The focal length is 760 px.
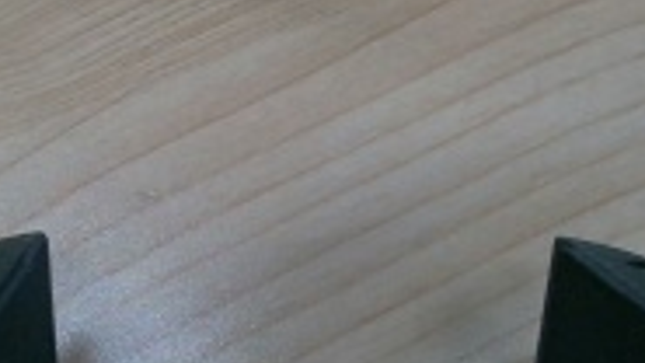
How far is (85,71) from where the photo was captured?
13.1cm

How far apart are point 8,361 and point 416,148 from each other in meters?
0.078

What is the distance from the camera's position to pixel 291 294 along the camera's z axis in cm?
11.3

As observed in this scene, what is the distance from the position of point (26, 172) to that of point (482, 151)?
7.6cm

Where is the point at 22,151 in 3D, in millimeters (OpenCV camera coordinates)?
(-50, -5, 121)

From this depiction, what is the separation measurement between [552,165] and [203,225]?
2.31 inches

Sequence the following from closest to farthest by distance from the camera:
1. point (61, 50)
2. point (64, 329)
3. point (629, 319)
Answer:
1. point (629, 319)
2. point (64, 329)
3. point (61, 50)

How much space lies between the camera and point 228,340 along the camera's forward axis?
0.353 feet

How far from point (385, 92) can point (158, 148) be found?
4.1 cm

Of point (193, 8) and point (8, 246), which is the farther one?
point (193, 8)

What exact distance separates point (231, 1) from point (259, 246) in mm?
52

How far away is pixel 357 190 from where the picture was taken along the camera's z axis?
0.124m

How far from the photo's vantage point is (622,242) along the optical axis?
0.125 metres

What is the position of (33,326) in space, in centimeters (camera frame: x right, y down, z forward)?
(-3.3, 1.6, 8.2)

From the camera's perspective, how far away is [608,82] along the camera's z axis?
0.143m

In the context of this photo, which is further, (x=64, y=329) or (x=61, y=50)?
(x=61, y=50)

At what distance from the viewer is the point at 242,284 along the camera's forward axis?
113 millimetres

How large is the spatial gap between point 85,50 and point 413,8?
61 millimetres

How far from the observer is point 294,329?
0.360 ft

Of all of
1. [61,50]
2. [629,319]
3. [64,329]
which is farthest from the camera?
[61,50]

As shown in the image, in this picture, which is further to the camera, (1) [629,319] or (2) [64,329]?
(2) [64,329]

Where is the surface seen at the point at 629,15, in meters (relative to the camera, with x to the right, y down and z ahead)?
(0.057, -0.031, 0.154)

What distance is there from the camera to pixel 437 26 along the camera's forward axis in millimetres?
147
